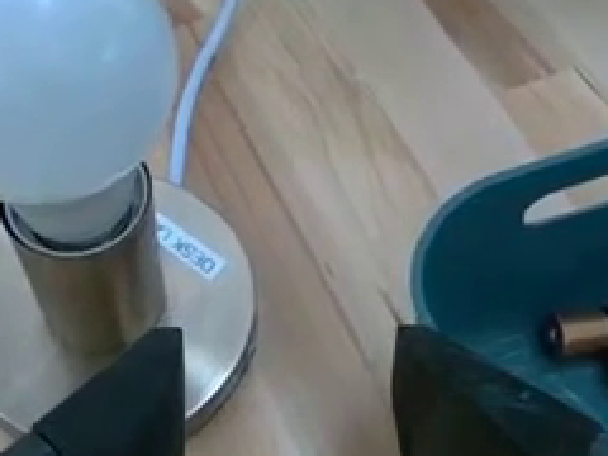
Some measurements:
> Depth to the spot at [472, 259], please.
9.3 in.
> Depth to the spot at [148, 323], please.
9.9 in.
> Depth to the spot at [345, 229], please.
11.8 in.
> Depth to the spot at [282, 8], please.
14.0 in.
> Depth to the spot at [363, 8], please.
14.1 in.
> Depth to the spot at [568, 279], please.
10.6 in.
